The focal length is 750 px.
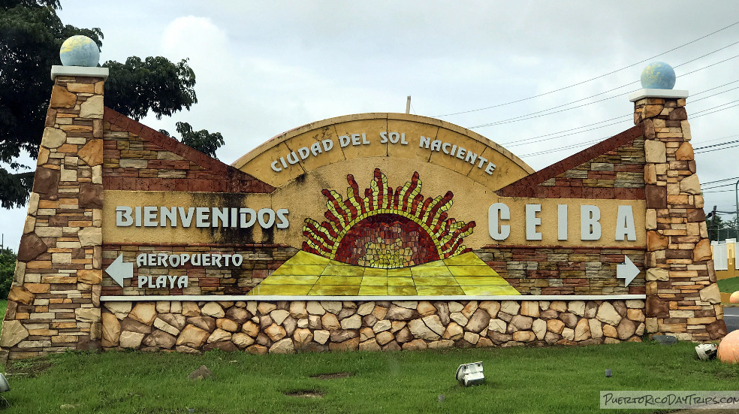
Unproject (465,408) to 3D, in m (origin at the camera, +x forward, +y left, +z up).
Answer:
(8.57, -1.10, -2.30)

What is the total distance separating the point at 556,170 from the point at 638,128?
71.8 inches

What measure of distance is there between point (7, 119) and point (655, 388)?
1606 cm

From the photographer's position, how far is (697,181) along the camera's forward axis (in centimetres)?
1393

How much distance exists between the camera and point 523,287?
13.3 metres

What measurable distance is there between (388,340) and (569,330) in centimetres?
330

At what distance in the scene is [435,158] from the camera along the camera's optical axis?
1325 centimetres

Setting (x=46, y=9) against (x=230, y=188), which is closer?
(x=230, y=188)

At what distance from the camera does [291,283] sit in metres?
12.6

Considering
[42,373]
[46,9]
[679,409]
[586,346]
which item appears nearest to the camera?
[679,409]

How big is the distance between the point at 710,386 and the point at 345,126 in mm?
6959

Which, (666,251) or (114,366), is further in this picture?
(666,251)

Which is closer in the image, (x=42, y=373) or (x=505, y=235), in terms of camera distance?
(x=42, y=373)

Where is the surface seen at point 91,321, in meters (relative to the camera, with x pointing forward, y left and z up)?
(12.06, 4.49, -1.85)

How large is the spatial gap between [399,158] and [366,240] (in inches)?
60.4

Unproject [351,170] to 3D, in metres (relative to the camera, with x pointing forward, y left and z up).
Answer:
(13.03, 0.32, 0.63)

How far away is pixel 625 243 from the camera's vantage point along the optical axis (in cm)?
1373

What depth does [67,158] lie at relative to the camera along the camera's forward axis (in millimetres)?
12184

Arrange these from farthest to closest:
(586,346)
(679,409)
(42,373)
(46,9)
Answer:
(46,9) > (586,346) > (42,373) > (679,409)

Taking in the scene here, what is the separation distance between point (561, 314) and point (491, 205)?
2310 millimetres

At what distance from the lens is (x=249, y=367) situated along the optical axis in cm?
1127

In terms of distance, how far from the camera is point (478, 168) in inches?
526

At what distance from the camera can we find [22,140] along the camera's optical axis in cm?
1984
